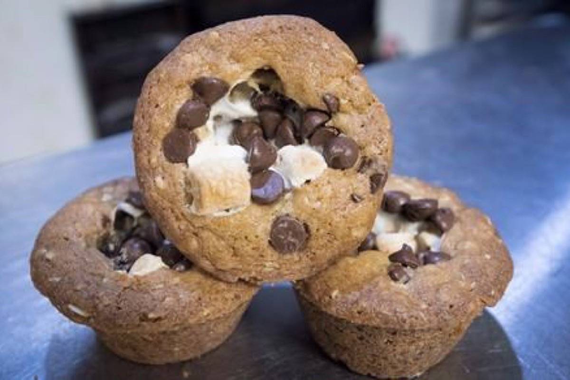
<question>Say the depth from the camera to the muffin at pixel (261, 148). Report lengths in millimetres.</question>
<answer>288 mm</answer>
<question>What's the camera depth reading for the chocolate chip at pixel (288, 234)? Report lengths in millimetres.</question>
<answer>288 mm</answer>
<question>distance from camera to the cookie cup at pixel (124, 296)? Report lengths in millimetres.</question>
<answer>297 mm</answer>
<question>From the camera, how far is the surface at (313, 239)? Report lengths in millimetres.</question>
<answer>292 mm</answer>
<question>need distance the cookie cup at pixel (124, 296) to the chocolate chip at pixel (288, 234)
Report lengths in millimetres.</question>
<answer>52 mm</answer>
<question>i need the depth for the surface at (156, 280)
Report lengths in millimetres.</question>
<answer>302 mm</answer>
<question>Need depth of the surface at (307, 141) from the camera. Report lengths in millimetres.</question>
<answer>298 mm</answer>
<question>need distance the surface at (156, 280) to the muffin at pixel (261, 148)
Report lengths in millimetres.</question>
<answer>52 mm</answer>
